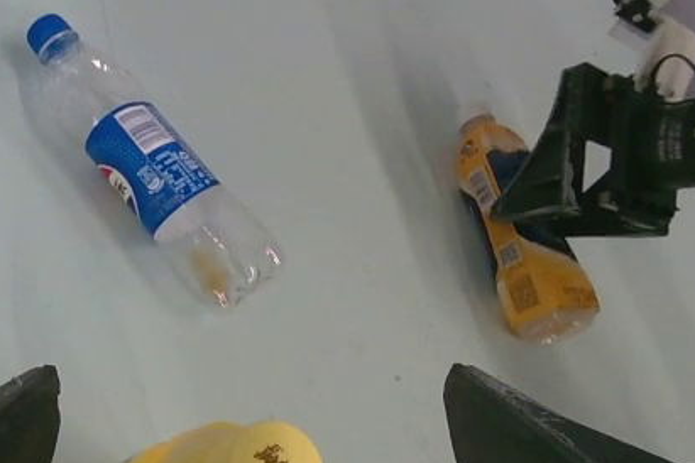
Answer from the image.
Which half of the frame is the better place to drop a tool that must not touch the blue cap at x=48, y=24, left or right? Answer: Right.
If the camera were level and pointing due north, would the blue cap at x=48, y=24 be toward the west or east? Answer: West.
